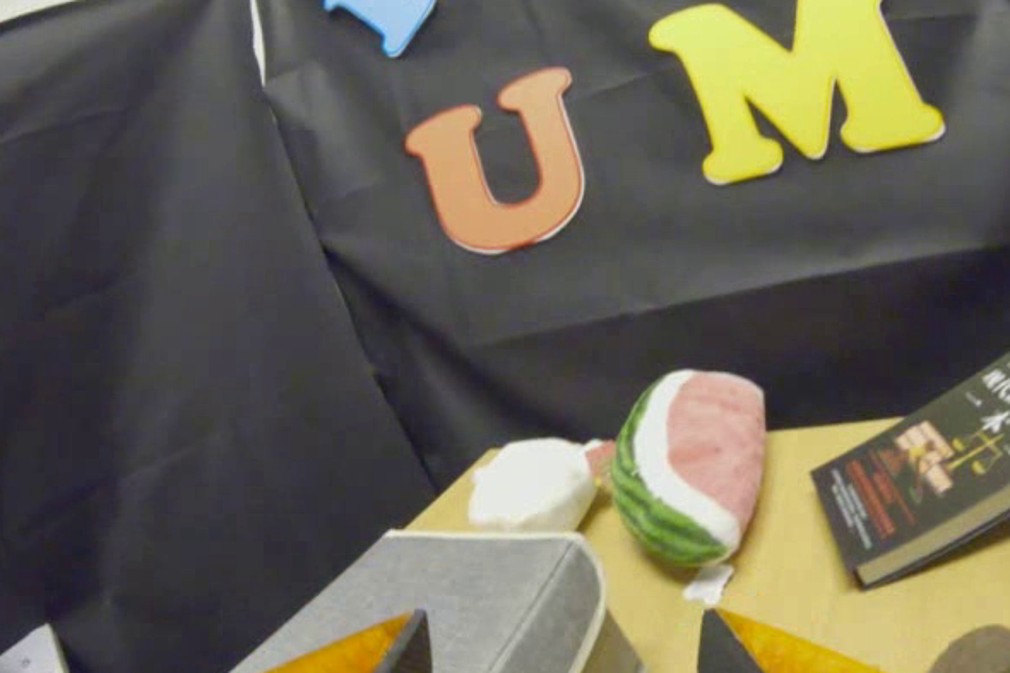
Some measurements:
**Turn this picture through a half turn: is the watermelon-slice plush then on the left or right of it?**
left

**Say the dark book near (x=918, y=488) is blown rightward. Does it drift toward the edge or the middle of the image?**
the edge

**Does nudging the watermelon-slice plush on its left side, as the camera sees it, move it farther or closer, relative to the dark book?**
closer

